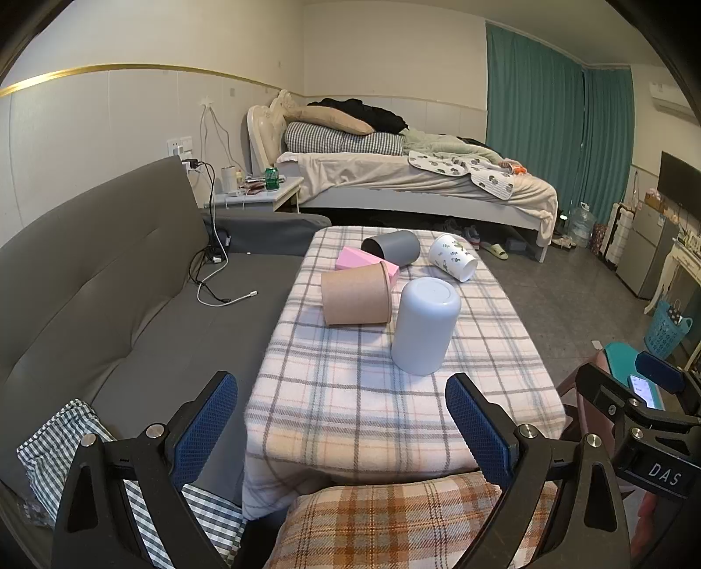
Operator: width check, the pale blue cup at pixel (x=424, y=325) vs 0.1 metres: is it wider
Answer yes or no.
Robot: no
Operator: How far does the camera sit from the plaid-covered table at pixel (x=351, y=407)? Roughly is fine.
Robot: 0.28 metres
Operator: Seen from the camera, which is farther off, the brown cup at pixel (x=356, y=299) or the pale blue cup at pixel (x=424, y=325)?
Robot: the brown cup
